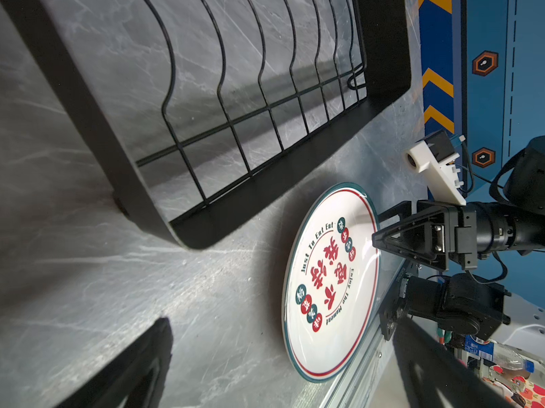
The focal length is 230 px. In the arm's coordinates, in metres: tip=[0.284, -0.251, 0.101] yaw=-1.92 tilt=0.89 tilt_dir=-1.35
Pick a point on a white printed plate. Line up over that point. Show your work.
White printed plate: at (330, 281)
Spot straight below the gripper: (193, 277)
Offset right in the image ≈ 0.164 m
Offset up in the image ≈ -0.046 m
Image right, in the arm's axes = (cos(yaw), sin(yaw)) = (cos(-1.92), sin(-1.92)) = (-0.342, -0.940)
Image up, in the arm's axes = (-sin(yaw), cos(yaw)) = (0.940, -0.342)
Move = offset right · image right + offset up · image up = 0.164 · (-0.342, -0.940) + (-0.046) · (0.940, -0.342) = (-0.099, -0.138) m
Target = tip + move = (0.284, -0.251) + (-0.099, -0.138) = (0.185, -0.389) m
Distance to move = √((-0.099)² + (-0.138)²) = 0.170 m
Lined up to begin with (within 0.02 m)? 0.170 ≥ 0.02, so no
